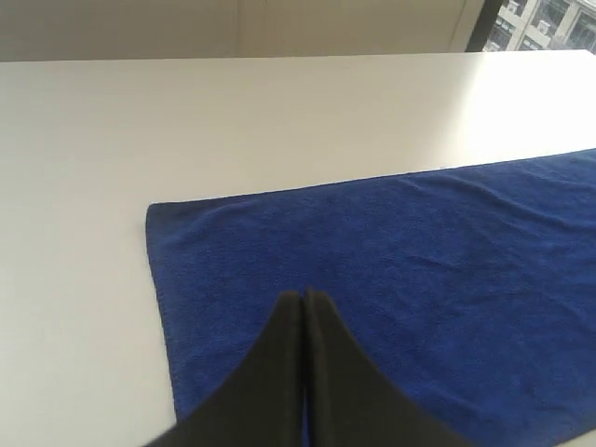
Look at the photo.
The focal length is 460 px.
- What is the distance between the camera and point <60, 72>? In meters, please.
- 0.608 meters
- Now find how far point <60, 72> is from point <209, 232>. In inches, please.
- 14.3 inches
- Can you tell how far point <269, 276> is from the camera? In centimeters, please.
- 38.2 centimeters
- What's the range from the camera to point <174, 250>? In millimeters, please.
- 392 millimeters
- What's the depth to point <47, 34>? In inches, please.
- 24.9 inches
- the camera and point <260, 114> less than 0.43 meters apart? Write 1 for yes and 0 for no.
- 0
